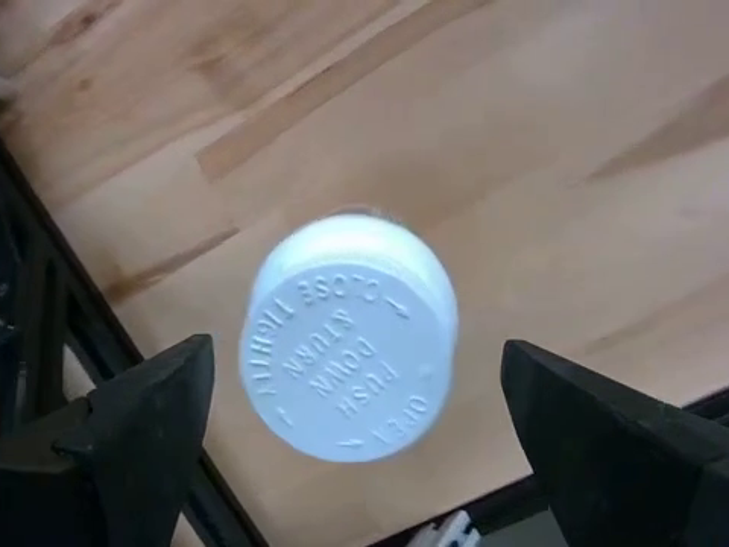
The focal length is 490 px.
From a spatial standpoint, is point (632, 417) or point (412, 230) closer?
point (632, 417)

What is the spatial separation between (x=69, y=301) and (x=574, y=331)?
24.8 cm

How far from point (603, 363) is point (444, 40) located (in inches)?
6.78

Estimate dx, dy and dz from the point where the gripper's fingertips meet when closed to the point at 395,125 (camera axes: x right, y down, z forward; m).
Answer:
(0.014, -0.089, 0.122)

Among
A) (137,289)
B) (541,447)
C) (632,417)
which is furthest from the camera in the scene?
(137,289)

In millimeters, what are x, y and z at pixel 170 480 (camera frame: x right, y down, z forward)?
(-34, 36, 82)

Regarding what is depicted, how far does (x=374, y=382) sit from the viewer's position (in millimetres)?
116

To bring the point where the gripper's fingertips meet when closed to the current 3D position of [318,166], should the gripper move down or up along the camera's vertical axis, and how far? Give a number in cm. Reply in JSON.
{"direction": "up", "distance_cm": 7.1}

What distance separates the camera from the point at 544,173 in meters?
0.23

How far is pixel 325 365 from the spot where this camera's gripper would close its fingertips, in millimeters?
11

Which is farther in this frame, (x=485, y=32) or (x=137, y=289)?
(x=137, y=289)

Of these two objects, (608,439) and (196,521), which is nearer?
(608,439)

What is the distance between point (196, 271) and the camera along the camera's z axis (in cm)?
24.7

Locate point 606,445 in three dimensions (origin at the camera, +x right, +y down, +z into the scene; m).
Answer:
(0.036, 0.026, 0.076)

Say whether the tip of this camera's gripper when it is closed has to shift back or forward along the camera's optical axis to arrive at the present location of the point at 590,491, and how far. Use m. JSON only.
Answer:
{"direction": "back", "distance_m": 0.030}

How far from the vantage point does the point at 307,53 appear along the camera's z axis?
0.23 meters

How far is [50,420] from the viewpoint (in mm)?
64

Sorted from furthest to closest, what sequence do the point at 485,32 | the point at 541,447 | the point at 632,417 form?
the point at 485,32 > the point at 541,447 > the point at 632,417

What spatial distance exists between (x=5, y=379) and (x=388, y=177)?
183 mm

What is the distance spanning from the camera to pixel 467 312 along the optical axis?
24.9 cm

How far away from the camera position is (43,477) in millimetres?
49

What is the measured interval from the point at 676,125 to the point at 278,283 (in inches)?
8.16

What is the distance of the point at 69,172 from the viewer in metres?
0.24

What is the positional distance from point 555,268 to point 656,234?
1.85 inches

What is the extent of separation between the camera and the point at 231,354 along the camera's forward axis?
255mm

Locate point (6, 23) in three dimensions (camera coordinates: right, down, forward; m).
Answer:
(-0.175, -0.122, 0.224)

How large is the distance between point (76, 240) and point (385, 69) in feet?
0.58
